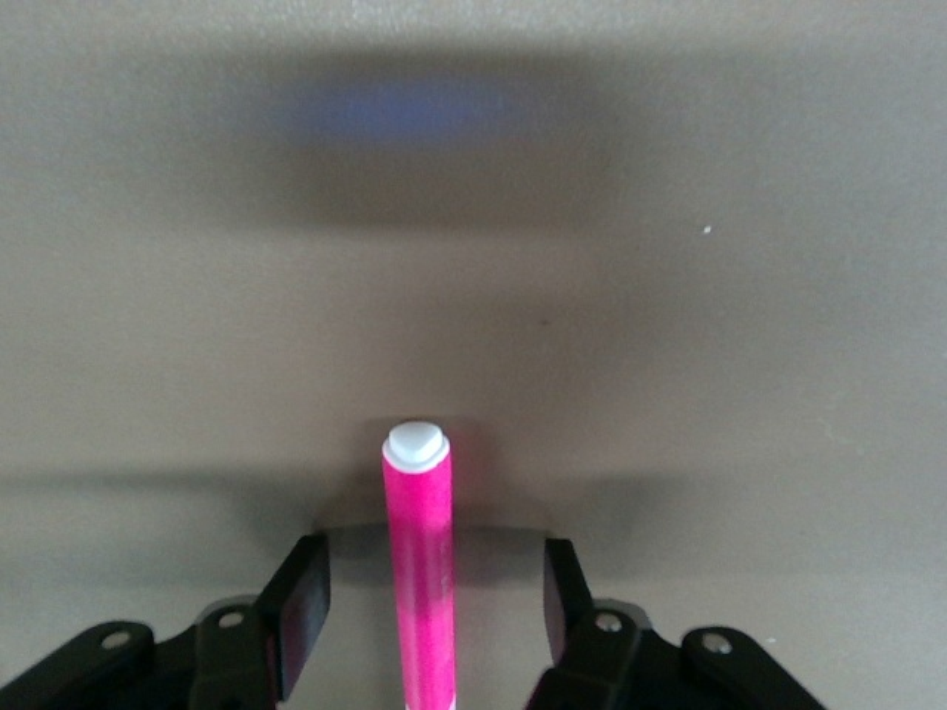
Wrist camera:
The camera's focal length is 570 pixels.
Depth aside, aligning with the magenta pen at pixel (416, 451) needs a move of 0.3 cm left and 4.2 cm up.
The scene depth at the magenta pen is 12.9 cm.
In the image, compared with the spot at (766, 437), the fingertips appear lower.
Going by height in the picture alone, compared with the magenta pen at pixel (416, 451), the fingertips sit lower.
